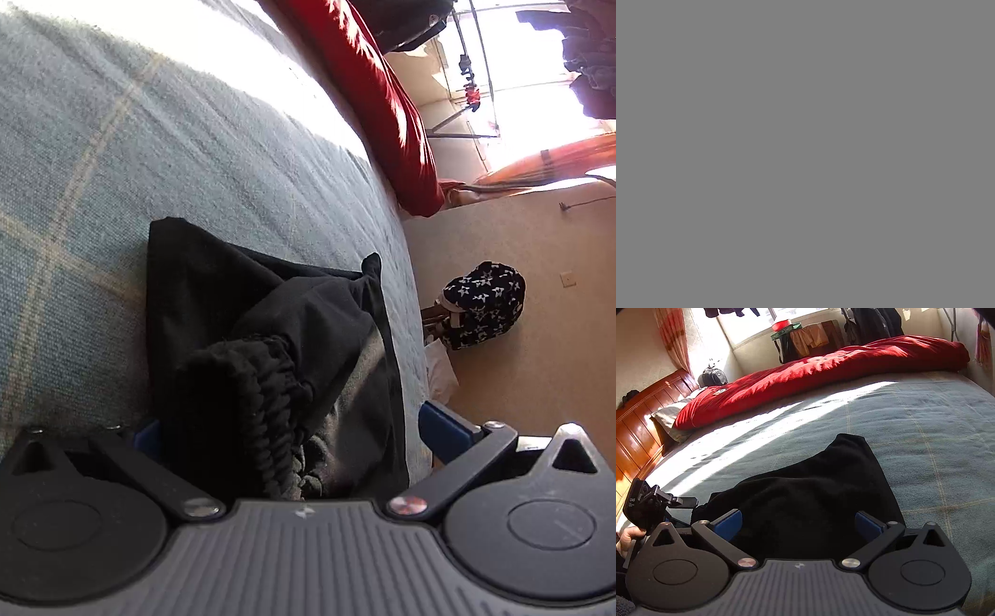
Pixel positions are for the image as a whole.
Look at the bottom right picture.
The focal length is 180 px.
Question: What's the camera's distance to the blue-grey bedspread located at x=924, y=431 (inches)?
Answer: 11.5

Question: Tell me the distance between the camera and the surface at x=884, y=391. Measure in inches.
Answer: 19.0

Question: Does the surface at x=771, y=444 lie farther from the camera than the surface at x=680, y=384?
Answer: no

